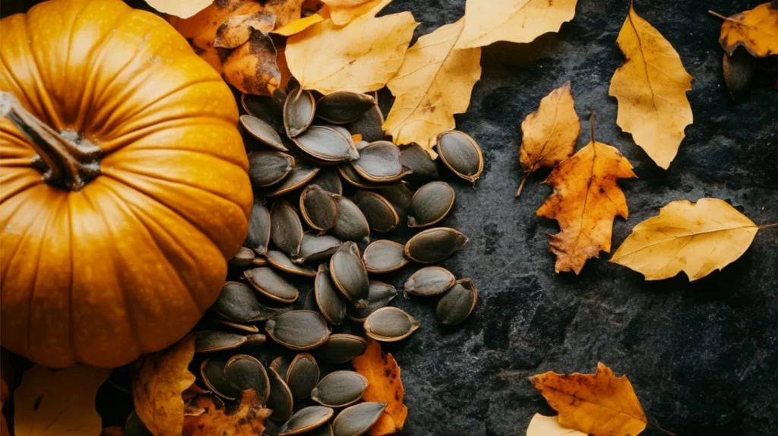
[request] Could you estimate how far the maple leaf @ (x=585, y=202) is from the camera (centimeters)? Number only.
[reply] 36.0
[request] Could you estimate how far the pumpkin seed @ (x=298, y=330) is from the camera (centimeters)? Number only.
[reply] 35.6
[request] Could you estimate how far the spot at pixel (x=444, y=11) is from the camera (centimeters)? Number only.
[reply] 37.0
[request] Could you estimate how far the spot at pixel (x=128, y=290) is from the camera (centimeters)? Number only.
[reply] 31.2
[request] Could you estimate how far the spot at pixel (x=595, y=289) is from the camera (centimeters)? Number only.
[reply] 36.5
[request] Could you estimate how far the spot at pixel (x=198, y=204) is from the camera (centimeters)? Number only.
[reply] 31.6
